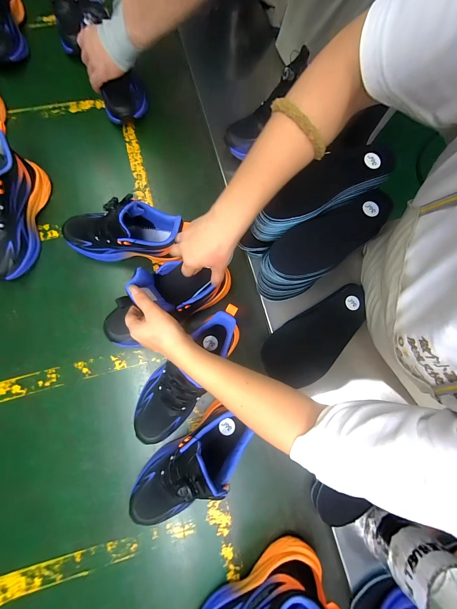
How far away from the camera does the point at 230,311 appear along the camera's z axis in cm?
38.2

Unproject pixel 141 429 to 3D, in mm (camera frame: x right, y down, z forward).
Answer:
(-138, 199, 391)

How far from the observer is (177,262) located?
1.327 ft

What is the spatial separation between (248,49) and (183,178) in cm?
87.7

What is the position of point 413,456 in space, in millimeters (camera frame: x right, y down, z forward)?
(138, 114, 183)

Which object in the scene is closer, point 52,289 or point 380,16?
point 380,16

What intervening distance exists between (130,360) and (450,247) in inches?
18.96

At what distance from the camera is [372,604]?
1.249ft

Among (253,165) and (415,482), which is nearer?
(415,482)

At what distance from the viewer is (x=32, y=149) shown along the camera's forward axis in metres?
0.532

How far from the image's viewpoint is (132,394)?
46.0 centimetres

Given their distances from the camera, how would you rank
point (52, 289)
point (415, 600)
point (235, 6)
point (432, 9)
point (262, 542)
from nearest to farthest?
point (432, 9)
point (415, 600)
point (262, 542)
point (52, 289)
point (235, 6)

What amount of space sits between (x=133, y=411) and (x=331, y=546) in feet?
1.371

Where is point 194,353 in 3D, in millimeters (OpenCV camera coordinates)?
(-42, 61, 304)

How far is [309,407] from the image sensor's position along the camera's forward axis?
26.5 cm

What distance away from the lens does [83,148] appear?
55.2cm

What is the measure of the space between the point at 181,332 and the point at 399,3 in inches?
13.84

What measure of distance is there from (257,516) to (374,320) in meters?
0.396

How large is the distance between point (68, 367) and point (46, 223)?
1.012ft

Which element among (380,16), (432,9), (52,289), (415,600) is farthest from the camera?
(52,289)

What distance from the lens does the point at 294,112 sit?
0.231 metres

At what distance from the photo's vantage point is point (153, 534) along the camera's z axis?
1.371 feet
